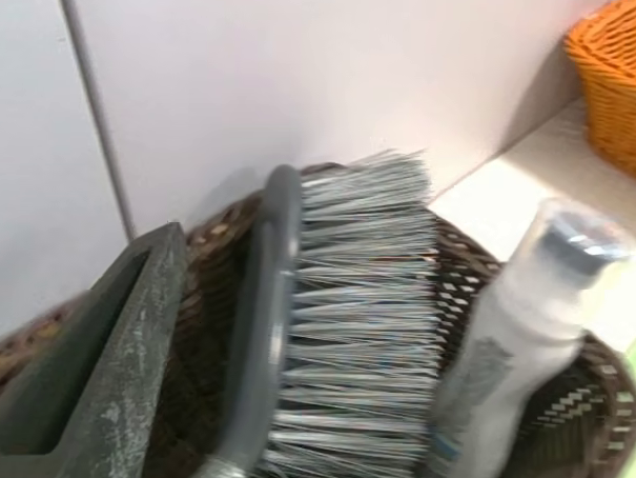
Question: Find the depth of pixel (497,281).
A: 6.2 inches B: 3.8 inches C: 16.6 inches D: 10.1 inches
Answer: D

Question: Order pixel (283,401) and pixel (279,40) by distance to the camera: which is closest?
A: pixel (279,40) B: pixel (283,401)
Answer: B

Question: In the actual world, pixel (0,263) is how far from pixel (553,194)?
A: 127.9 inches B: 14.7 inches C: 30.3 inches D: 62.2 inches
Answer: B

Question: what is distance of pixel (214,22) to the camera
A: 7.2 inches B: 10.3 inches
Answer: B

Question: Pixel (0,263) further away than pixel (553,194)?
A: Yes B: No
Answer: B

